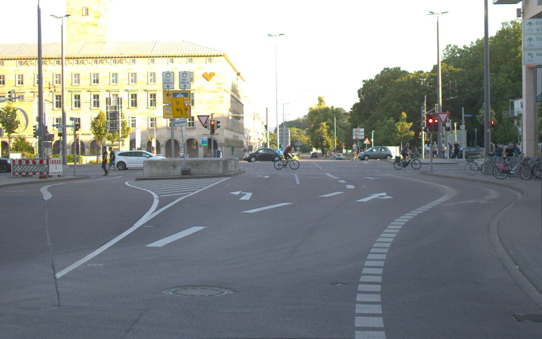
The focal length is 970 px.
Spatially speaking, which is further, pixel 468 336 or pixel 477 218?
pixel 477 218

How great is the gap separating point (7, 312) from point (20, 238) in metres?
7.17

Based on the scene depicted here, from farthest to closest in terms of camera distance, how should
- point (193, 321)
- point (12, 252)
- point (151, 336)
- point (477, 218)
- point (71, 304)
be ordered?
point (477, 218) → point (12, 252) → point (71, 304) → point (193, 321) → point (151, 336)

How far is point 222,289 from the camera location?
1083cm

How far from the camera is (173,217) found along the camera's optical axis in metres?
19.5

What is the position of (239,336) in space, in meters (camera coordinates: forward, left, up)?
(8.17, 0.25, -1.43)

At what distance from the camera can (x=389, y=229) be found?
17.5m

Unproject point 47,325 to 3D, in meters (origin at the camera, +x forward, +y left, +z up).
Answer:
(8.77, 2.01, -1.44)

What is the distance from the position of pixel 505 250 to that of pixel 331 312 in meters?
5.96

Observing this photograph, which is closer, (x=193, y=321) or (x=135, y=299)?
(x=193, y=321)

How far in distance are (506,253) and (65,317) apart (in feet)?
24.7

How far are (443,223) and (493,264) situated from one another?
570 cm

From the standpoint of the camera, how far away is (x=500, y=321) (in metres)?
9.12

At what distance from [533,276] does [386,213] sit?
8946mm

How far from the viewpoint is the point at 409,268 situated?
12684 mm

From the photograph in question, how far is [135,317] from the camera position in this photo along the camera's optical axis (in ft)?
29.6

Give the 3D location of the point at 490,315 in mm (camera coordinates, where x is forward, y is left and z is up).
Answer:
(9380, -2146, -1435)

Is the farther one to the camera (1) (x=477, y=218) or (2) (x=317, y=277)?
(1) (x=477, y=218)

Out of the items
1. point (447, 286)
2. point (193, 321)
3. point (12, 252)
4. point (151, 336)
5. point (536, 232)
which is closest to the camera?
point (151, 336)

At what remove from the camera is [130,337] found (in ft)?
26.8

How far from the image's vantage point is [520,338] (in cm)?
817

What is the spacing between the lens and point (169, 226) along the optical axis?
17.9 meters

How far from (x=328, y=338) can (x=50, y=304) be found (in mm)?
3108
